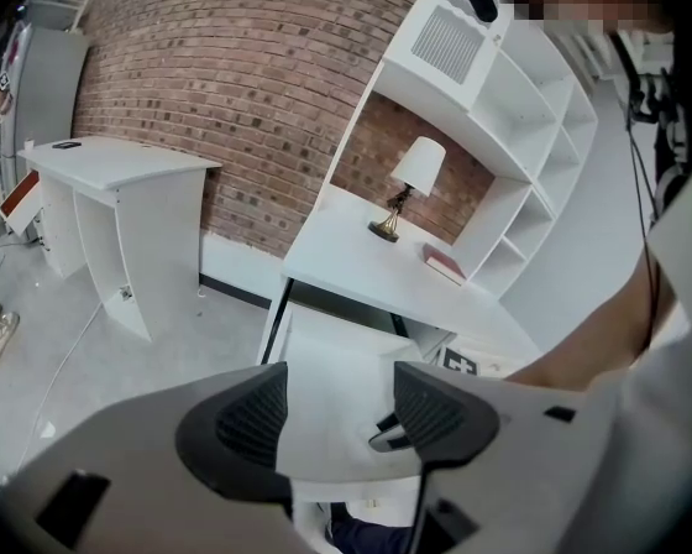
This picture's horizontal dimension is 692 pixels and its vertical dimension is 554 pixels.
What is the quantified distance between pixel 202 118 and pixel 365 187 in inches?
34.32

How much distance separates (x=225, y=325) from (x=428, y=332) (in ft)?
3.455

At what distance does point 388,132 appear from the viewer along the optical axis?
68.2 cm

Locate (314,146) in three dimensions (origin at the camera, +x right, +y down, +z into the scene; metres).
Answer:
(-0.136, -0.572, 0.709)

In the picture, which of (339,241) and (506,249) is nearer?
(339,241)

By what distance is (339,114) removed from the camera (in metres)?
0.636

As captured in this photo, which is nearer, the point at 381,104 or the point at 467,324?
the point at 467,324

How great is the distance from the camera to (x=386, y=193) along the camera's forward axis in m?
0.835

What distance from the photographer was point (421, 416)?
6.8 cm

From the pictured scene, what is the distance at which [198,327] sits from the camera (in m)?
0.866

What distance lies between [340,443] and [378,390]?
15.4 centimetres

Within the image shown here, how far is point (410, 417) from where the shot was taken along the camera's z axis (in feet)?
0.249

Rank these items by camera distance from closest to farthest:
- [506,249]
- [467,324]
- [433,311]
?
[433,311] < [467,324] < [506,249]

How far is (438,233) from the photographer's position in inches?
37.48

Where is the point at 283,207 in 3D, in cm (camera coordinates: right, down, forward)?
(-30.5, -34.2, 85.2)

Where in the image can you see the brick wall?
(232, 67)

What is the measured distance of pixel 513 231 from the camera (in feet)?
2.651

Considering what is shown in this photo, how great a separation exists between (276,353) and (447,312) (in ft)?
1.261
